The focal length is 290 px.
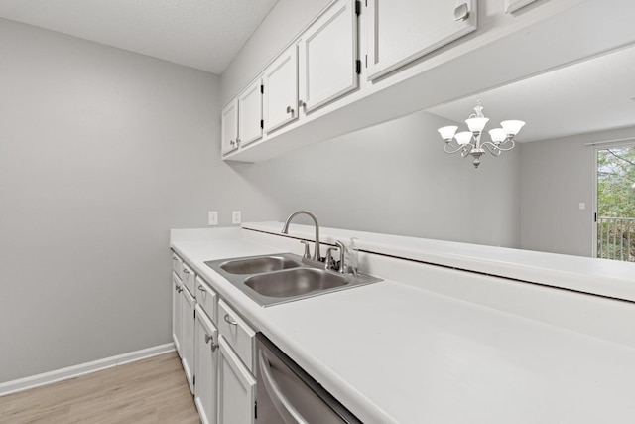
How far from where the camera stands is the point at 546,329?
29.8 inches

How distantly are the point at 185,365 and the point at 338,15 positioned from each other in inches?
85.2

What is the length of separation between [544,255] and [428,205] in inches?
118

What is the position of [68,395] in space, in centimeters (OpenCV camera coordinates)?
(-160, 118, 184)

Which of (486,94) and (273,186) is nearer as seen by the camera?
(273,186)

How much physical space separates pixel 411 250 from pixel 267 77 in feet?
4.32

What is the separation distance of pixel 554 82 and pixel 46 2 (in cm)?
433

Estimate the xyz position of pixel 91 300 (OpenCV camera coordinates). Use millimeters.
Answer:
(-1678, 656, 2131)

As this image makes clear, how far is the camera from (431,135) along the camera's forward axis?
3.97 m

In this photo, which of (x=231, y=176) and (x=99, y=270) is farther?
(x=231, y=176)

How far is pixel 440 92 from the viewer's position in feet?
3.38

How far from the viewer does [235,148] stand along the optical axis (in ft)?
7.35

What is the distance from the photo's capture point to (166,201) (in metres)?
2.36

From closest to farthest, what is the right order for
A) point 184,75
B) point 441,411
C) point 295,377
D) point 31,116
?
point 441,411, point 295,377, point 31,116, point 184,75

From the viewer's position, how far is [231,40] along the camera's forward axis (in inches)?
80.4

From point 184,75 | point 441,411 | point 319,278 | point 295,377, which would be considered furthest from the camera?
point 184,75

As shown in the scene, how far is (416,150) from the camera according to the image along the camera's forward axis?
12.4 feet

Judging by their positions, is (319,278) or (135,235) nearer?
(319,278)

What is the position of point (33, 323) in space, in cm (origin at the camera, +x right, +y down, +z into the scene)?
(-194, 76, 195)

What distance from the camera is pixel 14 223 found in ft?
6.19

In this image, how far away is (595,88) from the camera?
3.20 m

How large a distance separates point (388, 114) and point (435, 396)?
1107mm

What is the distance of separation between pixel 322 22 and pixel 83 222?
6.96 ft
